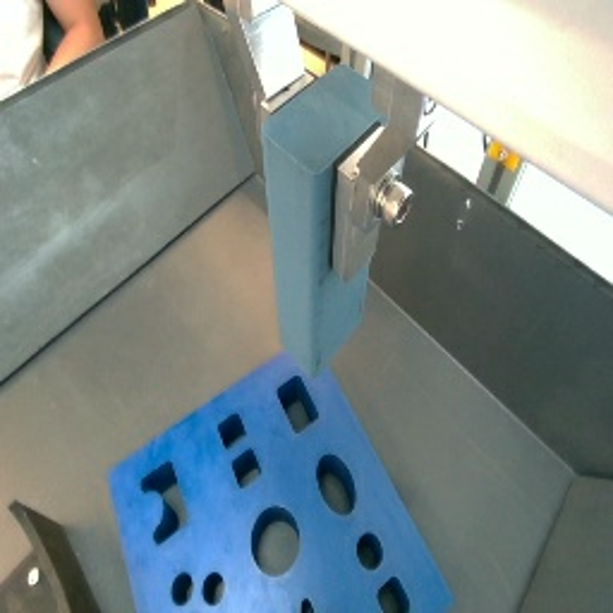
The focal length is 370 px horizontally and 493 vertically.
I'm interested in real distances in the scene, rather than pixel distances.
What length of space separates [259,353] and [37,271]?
0.283 m

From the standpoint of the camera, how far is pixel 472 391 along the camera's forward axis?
1.435 feet

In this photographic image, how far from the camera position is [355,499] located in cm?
34.3

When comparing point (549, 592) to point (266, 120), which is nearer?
point (266, 120)

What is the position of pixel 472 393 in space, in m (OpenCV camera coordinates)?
(0.203, 0.077, 0.436)

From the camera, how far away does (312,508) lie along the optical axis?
1.102 feet

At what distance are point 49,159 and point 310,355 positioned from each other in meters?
0.446

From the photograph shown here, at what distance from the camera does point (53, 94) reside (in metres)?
0.451

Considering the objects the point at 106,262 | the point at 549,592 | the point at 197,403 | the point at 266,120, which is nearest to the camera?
the point at 266,120

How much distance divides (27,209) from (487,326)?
54.6 cm

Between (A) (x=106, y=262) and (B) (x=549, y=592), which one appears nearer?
(B) (x=549, y=592)

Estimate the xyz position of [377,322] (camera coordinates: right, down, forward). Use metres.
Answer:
(0.099, 0.015, 0.481)

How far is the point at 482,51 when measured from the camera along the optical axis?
65mm

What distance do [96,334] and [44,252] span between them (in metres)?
0.096

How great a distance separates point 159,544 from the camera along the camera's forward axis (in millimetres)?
324

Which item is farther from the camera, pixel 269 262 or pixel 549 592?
pixel 269 262

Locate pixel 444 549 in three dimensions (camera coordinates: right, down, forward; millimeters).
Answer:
(142, 180, 365)

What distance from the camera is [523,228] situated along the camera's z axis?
0.353m

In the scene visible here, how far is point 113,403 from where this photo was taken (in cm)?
43.3

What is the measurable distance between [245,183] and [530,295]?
41.3 centimetres

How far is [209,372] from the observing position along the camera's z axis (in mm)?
450

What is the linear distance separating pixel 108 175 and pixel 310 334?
1.435 ft

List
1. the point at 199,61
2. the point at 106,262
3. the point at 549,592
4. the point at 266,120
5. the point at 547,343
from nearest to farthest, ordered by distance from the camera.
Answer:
1. the point at 266,120
2. the point at 549,592
3. the point at 547,343
4. the point at 106,262
5. the point at 199,61
